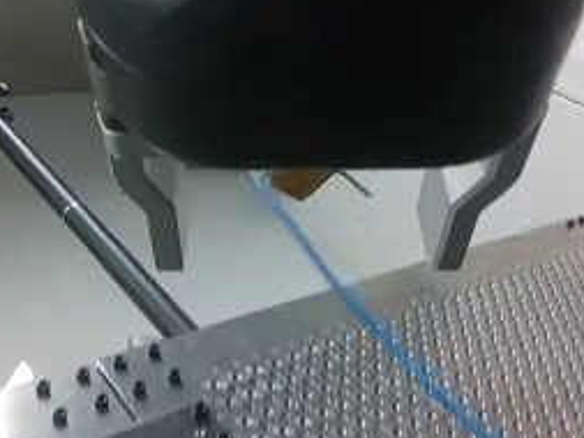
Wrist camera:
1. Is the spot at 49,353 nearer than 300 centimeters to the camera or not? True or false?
True.
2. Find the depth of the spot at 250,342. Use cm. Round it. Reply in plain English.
The range from the camera to the spot at 250,342 is 58 centimeters.
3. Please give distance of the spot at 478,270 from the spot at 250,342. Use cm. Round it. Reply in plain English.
In the real scene, the spot at 478,270 and the spot at 250,342 are separated by 31 centimeters, point to point.
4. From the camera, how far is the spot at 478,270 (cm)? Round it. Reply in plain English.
The camera is separated from the spot at 478,270 by 78 centimeters.
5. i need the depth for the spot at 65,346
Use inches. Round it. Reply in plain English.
From where the picture was taken, the spot at 65,346 is about 59 inches away.
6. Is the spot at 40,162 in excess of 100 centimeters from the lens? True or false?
False.
